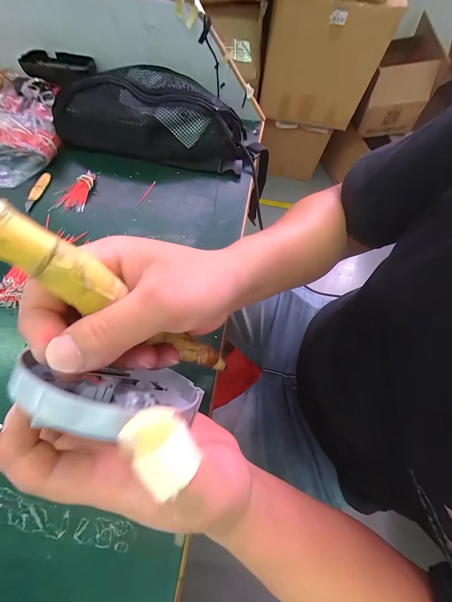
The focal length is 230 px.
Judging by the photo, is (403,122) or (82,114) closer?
(82,114)

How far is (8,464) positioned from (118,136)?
0.412m

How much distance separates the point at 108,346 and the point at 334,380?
0.446m

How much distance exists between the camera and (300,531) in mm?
164

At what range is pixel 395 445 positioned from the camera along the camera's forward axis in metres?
0.380

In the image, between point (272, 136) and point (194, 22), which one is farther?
point (272, 136)

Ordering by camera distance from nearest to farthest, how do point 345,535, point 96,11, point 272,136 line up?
point 345,535 → point 96,11 → point 272,136

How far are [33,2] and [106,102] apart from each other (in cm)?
16.8

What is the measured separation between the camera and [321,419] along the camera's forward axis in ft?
1.412

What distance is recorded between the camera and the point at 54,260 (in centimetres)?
10.2

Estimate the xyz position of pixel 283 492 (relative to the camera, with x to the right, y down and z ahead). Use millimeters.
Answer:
(45, 149, 181)

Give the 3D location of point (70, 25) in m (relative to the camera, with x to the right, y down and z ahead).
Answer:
(-0.230, -0.407, 0.343)

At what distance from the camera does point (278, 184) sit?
145.5 cm

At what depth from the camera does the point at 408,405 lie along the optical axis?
39.5 cm

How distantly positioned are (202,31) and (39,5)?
232mm

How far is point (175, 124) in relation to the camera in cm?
35.0

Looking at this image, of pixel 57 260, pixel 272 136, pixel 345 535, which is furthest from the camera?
pixel 272 136

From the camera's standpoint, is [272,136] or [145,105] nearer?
[145,105]

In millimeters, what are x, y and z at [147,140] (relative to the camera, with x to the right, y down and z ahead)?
(-119, -245, 353)

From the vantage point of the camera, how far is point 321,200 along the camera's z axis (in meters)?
0.271

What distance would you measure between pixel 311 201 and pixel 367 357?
12.54 inches

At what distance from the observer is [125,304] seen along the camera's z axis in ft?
0.380
